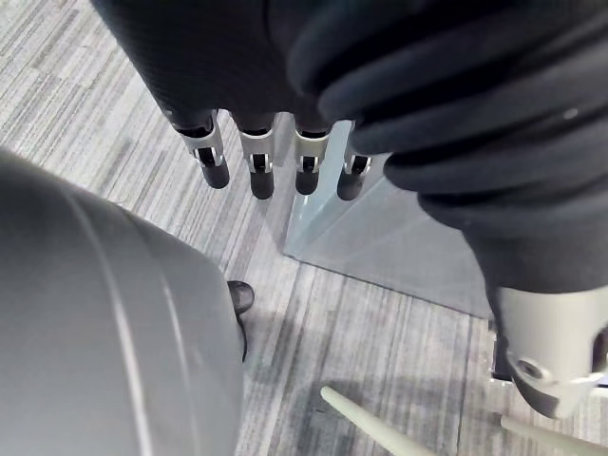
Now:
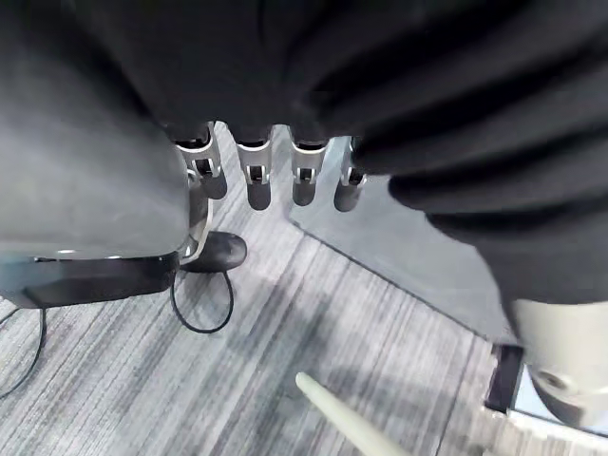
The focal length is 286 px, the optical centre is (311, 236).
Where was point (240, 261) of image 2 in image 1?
[249, 305]
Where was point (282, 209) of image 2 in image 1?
[276, 246]
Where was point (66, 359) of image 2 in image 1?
hidden
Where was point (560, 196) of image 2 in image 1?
moved
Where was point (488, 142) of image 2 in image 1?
moved
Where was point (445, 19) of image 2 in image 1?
on the gripper
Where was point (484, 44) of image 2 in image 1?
on the gripper
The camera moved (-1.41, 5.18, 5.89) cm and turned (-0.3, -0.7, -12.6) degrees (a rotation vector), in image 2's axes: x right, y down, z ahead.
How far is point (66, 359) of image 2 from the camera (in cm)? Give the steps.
In image 1: hidden, so can't triangulate
Depth by eye ≈ 42.8 cm
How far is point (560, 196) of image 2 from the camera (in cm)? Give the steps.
In image 1: it moved, so can't triangulate
Depth by eye ≈ 7.9 cm
